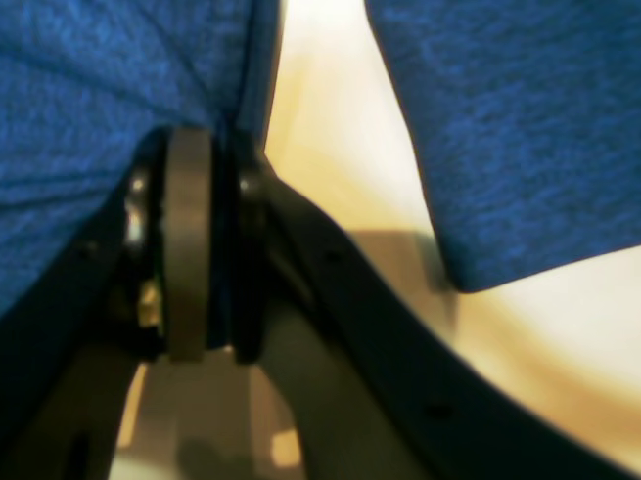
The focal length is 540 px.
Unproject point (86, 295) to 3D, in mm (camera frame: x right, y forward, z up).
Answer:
(-33, 71, -8)

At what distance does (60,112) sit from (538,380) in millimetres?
129

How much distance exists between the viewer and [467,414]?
0.062 metres

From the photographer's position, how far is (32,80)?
0.107 meters

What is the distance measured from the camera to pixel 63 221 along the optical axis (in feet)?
0.374

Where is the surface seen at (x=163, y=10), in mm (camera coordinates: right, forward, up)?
(-33, 108, 49)

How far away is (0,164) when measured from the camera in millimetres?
109

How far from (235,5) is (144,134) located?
0.109ft

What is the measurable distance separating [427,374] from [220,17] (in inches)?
3.21

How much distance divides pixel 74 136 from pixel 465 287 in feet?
0.323

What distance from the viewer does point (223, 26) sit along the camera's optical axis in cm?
10.9

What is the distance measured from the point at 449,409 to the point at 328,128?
8.3 cm

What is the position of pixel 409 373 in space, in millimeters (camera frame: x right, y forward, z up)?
(10, 66, -15)

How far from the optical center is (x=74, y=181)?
0.367 feet

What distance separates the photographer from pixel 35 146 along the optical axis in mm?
109

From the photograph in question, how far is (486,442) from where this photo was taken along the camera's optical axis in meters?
0.059

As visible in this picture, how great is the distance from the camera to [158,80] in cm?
10.8

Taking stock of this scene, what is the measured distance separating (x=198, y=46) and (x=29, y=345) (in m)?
0.074
